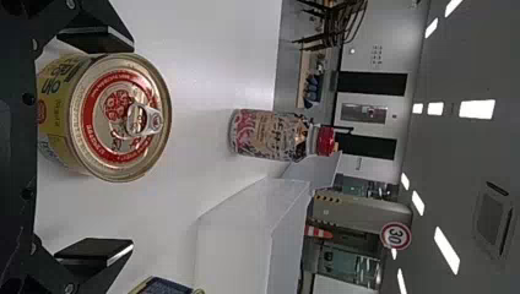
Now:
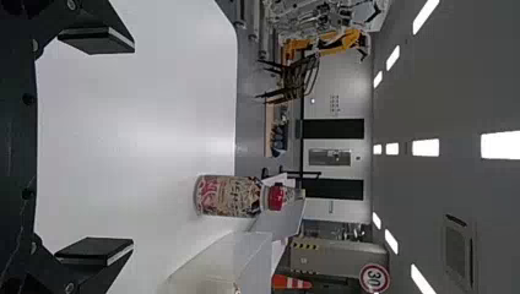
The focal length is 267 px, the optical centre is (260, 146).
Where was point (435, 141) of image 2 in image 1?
[490, 102]
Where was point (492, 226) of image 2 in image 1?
out of view
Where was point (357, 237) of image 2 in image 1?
[381, 195]
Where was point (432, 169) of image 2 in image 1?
[479, 134]
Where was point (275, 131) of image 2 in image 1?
[309, 81]
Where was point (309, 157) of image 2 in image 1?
[342, 111]
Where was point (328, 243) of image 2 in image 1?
[351, 198]
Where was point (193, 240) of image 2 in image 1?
[225, 181]
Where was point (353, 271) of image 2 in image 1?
[374, 227]
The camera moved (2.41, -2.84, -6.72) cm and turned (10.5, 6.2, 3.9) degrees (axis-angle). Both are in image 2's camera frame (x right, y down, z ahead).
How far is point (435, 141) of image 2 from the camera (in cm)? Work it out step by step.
In image 1: (490, 102)
Lens distortion: small
Without the rotation = (490, 102) rotated by (-10.5, -6.2, -3.9) degrees = (439, 140)
Shift in x = 439 - 435 = 4 px, too small to triangulate
Depth by eye ≈ 433.0 cm
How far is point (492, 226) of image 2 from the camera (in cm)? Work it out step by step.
In image 1: out of view, so can't triangulate
Depth by eye ≈ 285.4 cm
